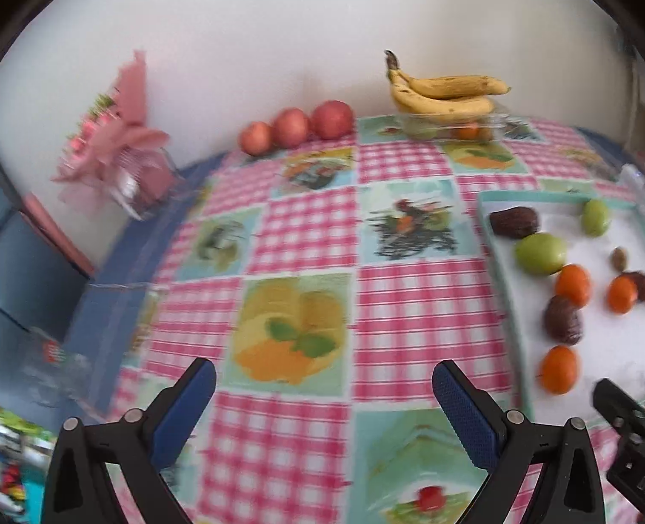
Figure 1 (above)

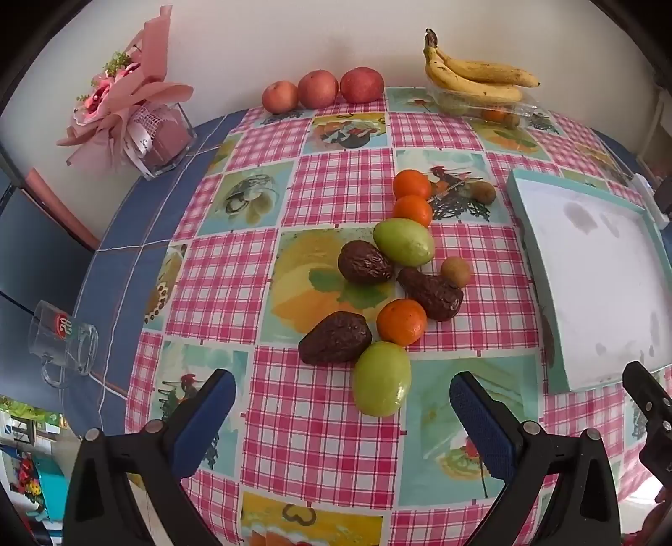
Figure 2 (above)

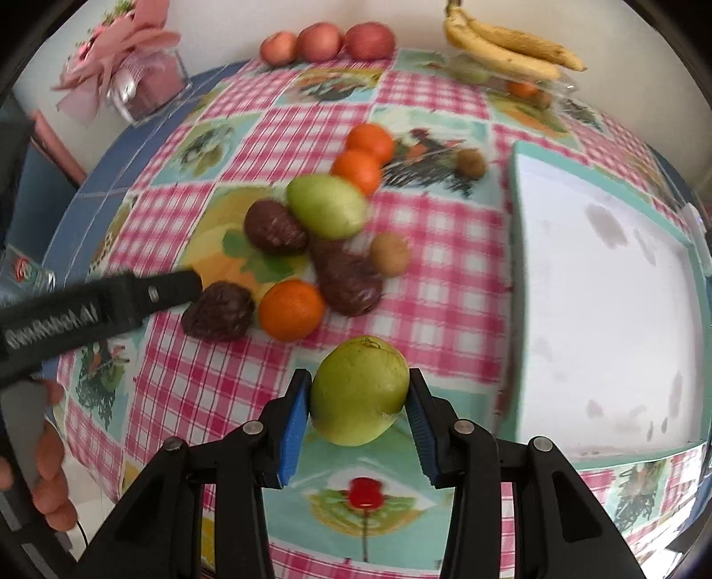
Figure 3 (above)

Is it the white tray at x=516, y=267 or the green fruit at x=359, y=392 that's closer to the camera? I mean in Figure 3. the green fruit
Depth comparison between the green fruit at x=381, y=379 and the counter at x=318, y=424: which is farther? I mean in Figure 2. the counter
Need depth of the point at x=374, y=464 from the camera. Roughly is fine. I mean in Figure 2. 16cm
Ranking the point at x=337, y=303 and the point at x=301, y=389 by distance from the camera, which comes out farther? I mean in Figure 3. the point at x=337, y=303
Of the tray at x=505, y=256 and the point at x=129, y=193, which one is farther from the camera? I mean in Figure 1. the point at x=129, y=193
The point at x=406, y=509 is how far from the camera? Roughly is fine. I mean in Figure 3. 12cm
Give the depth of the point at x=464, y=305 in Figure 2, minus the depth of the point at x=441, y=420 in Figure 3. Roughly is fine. 12cm
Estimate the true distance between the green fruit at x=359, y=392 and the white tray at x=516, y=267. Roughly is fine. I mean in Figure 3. 13cm
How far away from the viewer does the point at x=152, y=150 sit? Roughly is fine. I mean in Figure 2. 34cm
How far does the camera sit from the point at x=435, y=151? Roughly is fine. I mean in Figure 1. 33cm
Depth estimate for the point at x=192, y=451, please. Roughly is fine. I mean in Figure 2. 6cm
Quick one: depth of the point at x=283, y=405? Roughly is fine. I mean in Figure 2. 19cm
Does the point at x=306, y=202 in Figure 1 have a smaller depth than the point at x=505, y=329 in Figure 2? no
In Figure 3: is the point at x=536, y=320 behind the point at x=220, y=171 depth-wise no
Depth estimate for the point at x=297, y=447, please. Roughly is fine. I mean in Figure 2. 17cm
